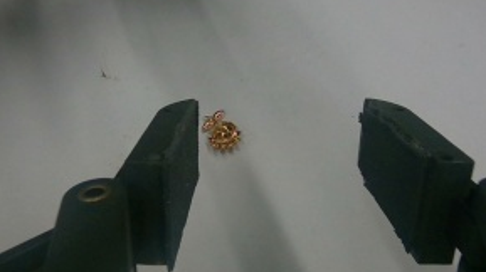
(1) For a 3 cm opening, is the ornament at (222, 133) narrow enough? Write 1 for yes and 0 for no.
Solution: 1
